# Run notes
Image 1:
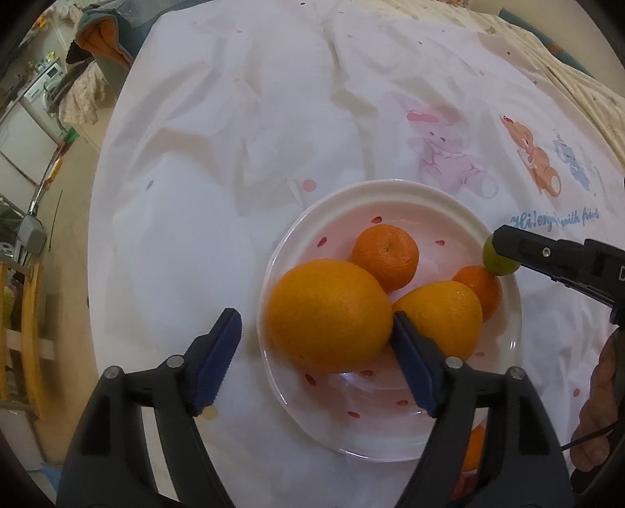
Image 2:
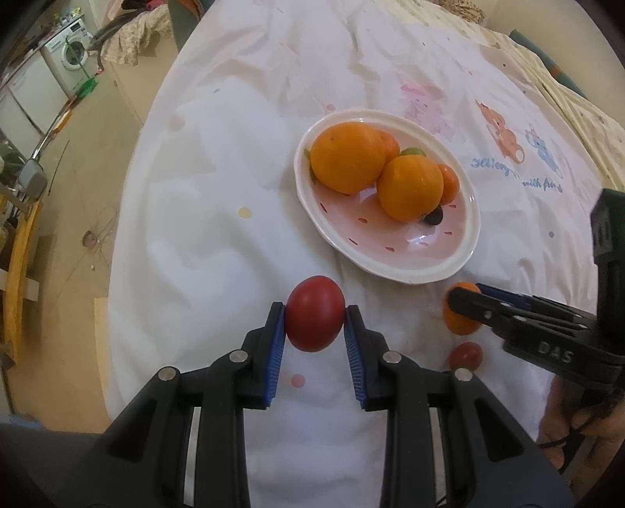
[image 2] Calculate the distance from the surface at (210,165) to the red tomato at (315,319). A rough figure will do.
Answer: About 6in apart.
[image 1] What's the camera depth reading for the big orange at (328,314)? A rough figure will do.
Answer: About 4in from the camera.
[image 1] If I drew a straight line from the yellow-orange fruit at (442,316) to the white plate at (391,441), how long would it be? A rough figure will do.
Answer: Approximately 3in.
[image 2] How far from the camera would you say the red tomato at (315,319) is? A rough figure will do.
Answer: 4in.
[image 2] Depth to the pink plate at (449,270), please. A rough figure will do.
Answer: Looks like 7in.
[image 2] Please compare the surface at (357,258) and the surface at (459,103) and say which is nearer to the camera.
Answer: The surface at (357,258) is closest.
